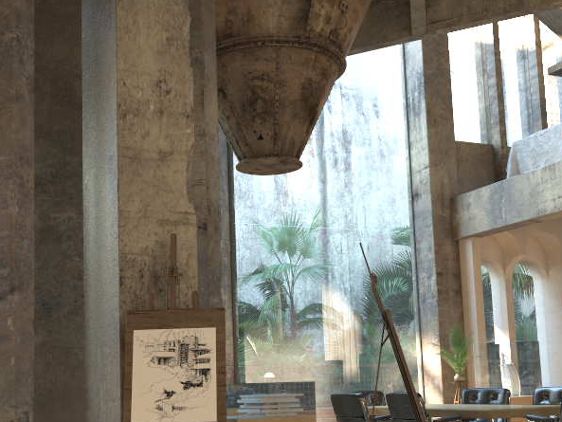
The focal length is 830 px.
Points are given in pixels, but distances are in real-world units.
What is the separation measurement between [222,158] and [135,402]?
774cm

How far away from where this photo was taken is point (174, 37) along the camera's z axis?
6.67 metres

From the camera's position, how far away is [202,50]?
8.39 metres

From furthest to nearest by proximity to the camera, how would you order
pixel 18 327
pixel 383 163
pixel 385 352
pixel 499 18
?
pixel 383 163
pixel 385 352
pixel 499 18
pixel 18 327

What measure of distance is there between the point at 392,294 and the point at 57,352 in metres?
46.8

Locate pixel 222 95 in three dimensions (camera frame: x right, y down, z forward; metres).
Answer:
(-0.70, -1.37, 10.02)

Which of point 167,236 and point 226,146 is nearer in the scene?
point 167,236

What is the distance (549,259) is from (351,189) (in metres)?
42.3

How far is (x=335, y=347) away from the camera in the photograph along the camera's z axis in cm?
5505

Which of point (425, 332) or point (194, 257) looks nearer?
point (194, 257)

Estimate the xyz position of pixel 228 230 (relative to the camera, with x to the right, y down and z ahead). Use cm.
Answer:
(-80, 31, 1282)

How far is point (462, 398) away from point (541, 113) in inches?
270

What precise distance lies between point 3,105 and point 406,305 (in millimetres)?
50567

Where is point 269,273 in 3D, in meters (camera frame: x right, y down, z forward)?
(-0.71, 3.90, 51.75)

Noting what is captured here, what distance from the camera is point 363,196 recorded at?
5850 centimetres

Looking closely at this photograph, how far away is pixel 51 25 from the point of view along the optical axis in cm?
994

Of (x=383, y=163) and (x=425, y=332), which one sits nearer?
(x=425, y=332)

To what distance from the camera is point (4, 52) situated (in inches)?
297

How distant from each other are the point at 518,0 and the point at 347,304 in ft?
146

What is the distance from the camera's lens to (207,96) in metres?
8.32

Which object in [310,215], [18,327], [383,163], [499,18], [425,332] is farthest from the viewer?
[383,163]

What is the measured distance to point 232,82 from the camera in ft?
32.4

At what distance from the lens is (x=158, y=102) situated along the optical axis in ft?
21.3
